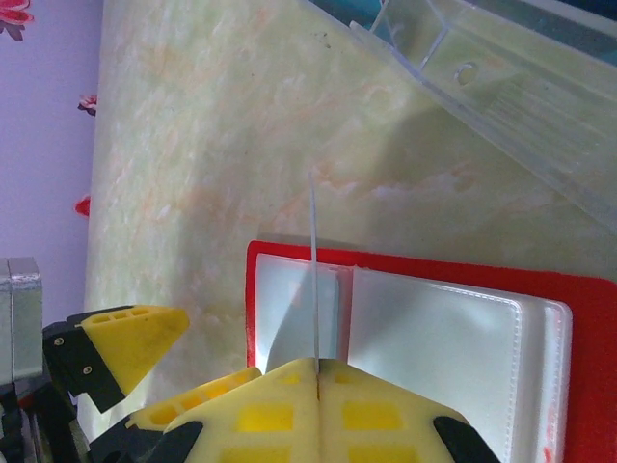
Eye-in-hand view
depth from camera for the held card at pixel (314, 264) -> It's about 15.7 centimetres away.
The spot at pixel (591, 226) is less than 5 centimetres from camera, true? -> no
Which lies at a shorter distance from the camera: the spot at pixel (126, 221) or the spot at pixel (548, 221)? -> The nearer one is the spot at pixel (548, 221).
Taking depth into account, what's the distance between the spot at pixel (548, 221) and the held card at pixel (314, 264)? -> I get 8.6 centimetres.
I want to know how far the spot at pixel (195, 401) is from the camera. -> 15.5 centimetres, roughly.
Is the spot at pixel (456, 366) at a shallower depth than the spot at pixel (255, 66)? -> yes
